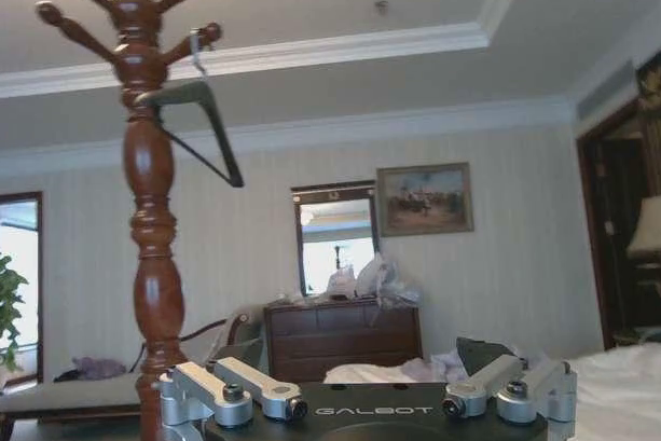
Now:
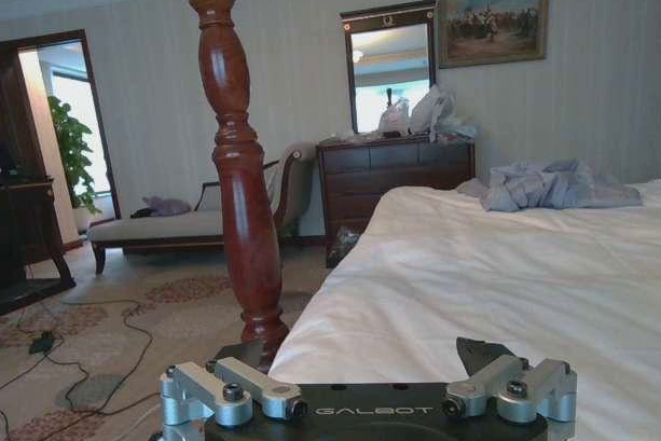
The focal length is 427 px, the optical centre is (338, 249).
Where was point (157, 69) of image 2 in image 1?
[110, 229]
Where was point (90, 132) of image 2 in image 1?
[27, 283]
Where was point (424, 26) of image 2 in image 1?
[366, 201]
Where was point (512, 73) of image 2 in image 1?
[447, 243]
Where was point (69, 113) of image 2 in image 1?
[8, 265]
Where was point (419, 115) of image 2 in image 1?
[365, 280]
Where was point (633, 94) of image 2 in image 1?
[552, 262]
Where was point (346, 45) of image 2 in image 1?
[296, 214]
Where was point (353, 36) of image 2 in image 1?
[302, 206]
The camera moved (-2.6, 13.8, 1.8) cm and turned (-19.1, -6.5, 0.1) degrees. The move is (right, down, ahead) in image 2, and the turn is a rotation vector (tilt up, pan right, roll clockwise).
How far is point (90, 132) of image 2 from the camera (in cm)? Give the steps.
Same point in image 1: (27, 283)
Lens distortion: small
Corrected for the turn = (27, 283) rotated by (19.1, 6.5, -0.1) degrees = (88, 141)
Parallax in y = 141 - 132 = 9 px, too small to triangulate
Depth by eye ≈ 495.9 cm
